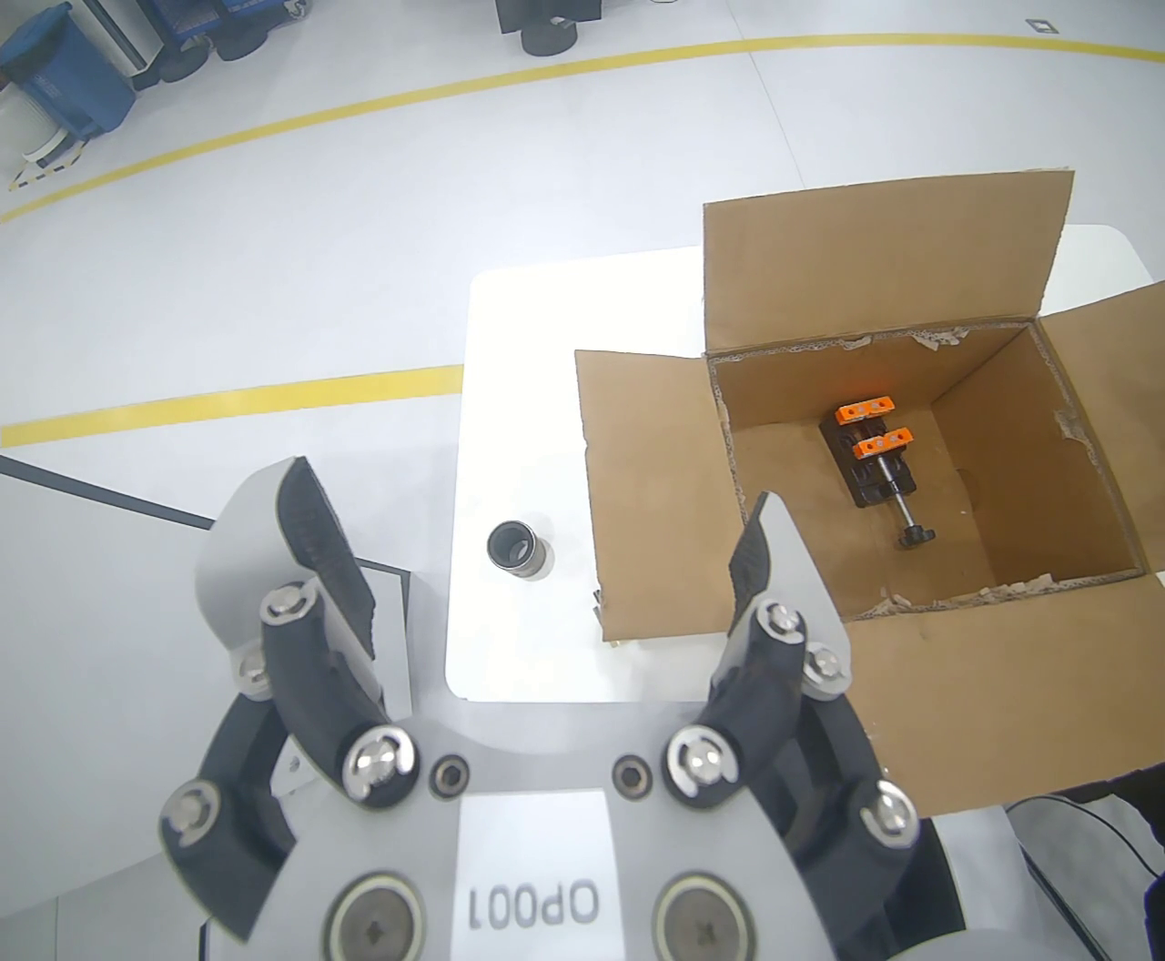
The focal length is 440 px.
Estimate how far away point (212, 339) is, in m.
1.484
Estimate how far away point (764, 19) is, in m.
1.759
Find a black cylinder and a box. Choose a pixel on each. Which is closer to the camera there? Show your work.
Black cylinder: pixel (517, 550), depth ≈ 44.8 cm
Box: pixel (874, 271), depth ≈ 34.2 cm
Compare the depths: 34.2 < 44.8
Closer to the camera: box
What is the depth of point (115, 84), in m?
2.129
